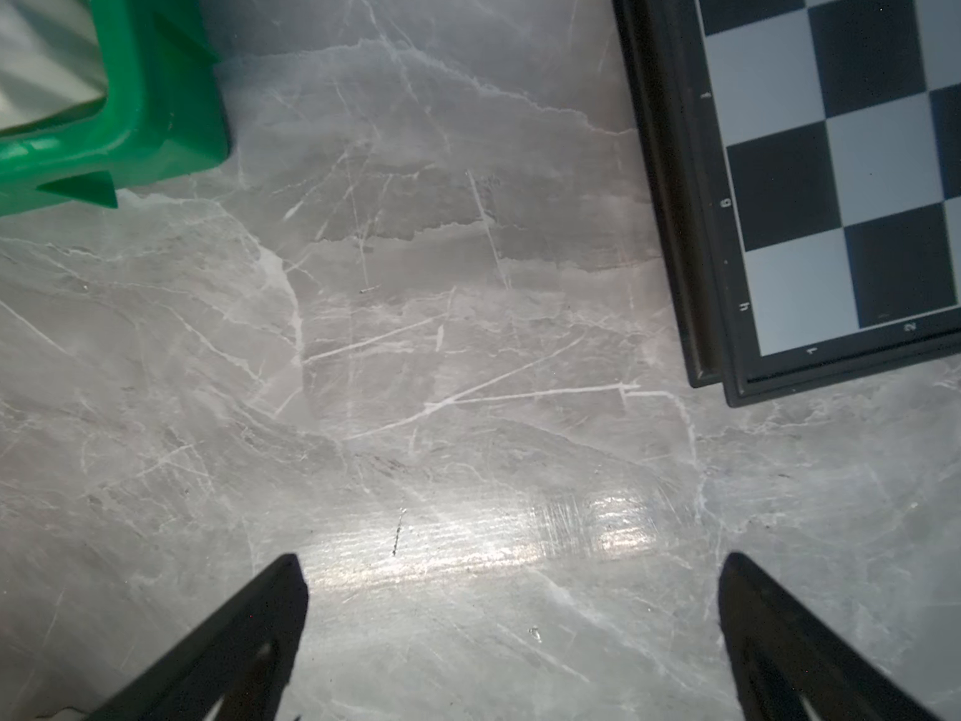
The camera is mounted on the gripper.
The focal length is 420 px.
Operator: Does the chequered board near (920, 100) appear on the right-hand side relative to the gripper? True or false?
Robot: True
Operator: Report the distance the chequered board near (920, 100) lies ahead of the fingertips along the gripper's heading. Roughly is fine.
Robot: Approximately 4 in
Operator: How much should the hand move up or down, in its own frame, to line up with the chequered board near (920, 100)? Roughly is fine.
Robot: 4 in up
